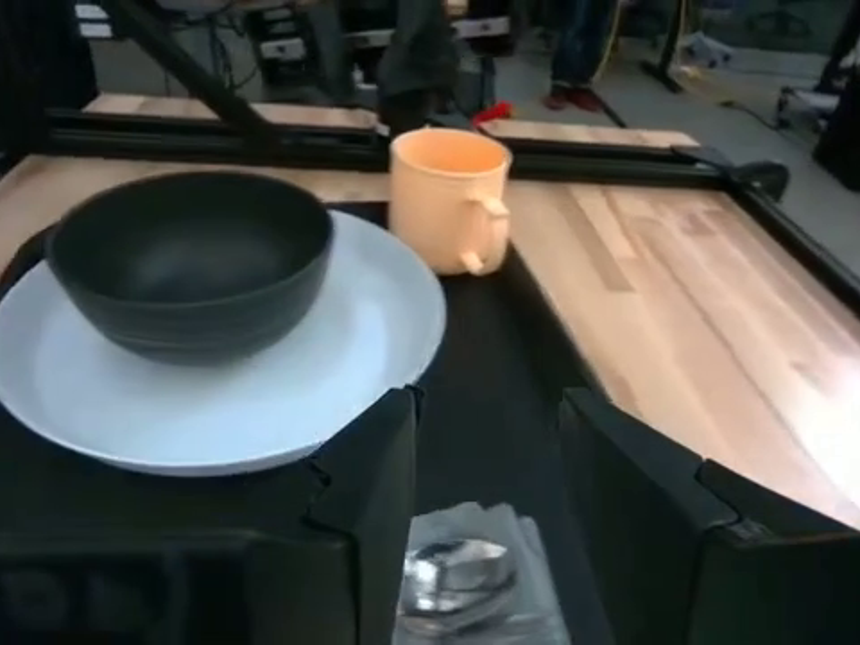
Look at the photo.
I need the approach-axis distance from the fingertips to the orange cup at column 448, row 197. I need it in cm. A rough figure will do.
Approximately 31 cm
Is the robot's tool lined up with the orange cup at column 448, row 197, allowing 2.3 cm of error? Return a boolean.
True
